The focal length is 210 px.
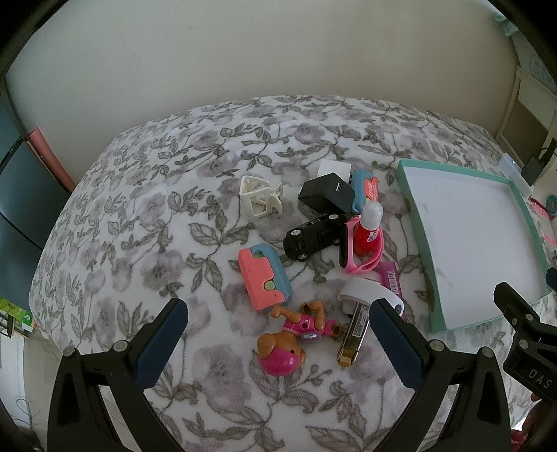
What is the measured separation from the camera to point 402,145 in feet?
1.020

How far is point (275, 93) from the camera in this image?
49.0 centimetres

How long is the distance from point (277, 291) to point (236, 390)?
0.371 ft

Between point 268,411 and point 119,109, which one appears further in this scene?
point 119,109

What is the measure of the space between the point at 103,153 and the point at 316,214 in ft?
2.567

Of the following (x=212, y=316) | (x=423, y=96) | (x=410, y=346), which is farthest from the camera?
(x=423, y=96)

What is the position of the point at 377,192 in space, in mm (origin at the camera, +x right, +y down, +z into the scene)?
(140, -65, 270)

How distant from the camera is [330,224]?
222 mm

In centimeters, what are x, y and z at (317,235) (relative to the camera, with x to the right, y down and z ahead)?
(4.2, -0.4, 22.4)

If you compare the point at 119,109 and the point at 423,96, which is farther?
the point at 119,109

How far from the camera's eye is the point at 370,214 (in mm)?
172

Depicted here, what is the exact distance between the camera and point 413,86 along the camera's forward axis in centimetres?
37.4

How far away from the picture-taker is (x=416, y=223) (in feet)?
0.715

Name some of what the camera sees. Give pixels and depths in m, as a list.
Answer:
- upright red bottle [368,228]: 0.185 m
- gold clip [355,334]: 0.166 m

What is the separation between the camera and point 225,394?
0.171 m

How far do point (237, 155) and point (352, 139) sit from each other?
20.1 cm

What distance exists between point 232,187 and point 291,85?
38.1 centimetres

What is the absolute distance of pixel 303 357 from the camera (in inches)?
6.82
